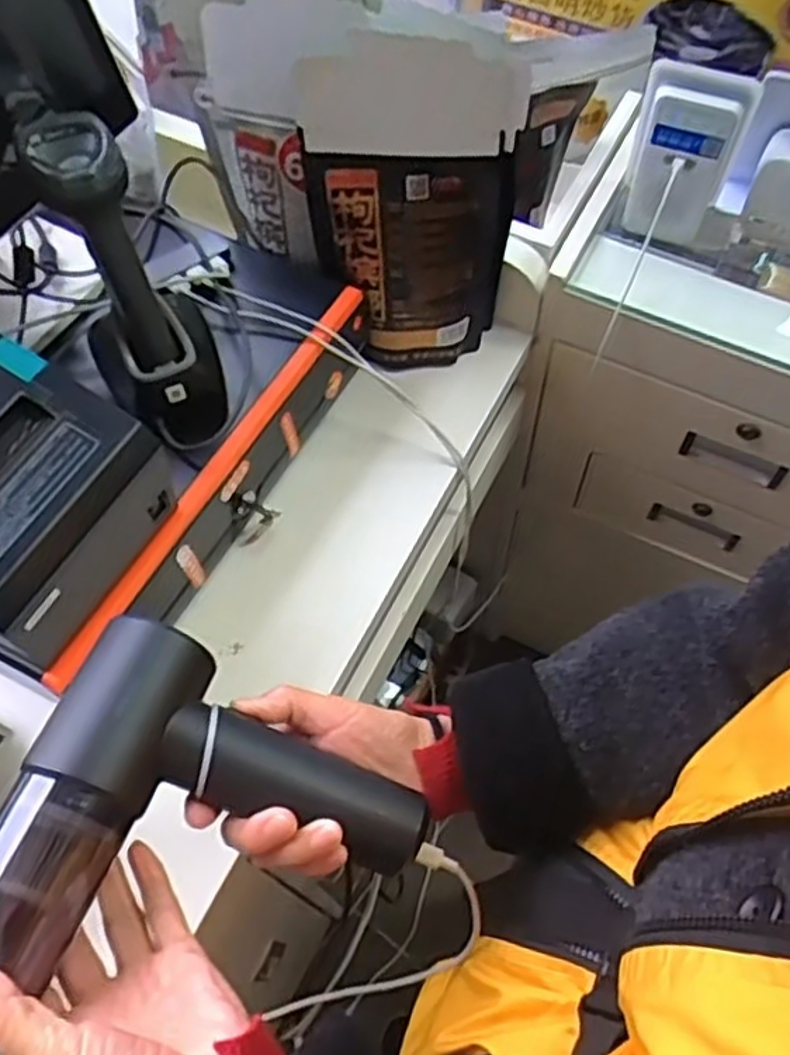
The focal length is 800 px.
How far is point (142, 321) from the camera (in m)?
0.550
